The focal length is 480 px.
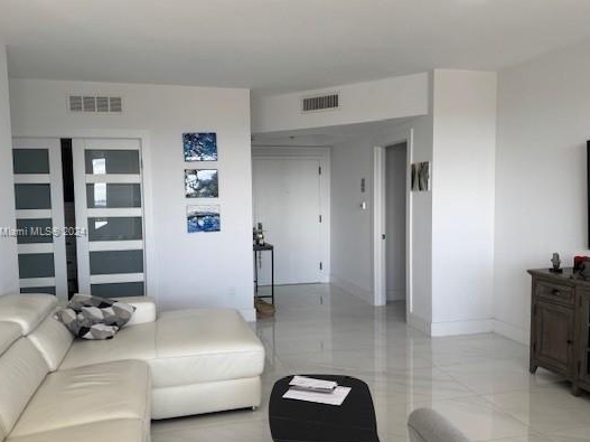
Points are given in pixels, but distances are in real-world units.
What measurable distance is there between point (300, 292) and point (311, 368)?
10.5 feet

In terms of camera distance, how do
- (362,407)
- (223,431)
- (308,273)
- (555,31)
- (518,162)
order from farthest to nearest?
(308,273) > (518,162) > (555,31) > (223,431) > (362,407)

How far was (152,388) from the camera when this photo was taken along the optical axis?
2916mm

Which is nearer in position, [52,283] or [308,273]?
[52,283]

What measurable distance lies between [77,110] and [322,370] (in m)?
3.48

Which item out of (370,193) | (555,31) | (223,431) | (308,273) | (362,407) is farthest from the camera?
(308,273)

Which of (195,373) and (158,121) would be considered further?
(158,121)

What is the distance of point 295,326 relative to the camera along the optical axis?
533 centimetres

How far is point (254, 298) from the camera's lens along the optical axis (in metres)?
6.07

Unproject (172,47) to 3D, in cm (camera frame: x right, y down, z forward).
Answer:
(-95, -135, 379)

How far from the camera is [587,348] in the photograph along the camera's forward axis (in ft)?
10.7

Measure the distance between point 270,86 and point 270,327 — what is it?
261 cm

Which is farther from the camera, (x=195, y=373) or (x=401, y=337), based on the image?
(x=401, y=337)

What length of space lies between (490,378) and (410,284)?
163 cm

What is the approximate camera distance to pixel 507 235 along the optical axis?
4.69 m

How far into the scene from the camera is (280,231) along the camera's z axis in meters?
7.71

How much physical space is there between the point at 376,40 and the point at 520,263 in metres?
2.44

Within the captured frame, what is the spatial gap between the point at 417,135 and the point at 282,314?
2.60m

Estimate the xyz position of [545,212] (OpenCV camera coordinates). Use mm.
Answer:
(2172, -76, 4207)

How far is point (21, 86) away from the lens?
4691mm

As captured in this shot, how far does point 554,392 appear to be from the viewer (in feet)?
11.3

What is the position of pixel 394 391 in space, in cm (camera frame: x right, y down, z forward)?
(73, 124, 349)

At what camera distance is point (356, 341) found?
186 inches
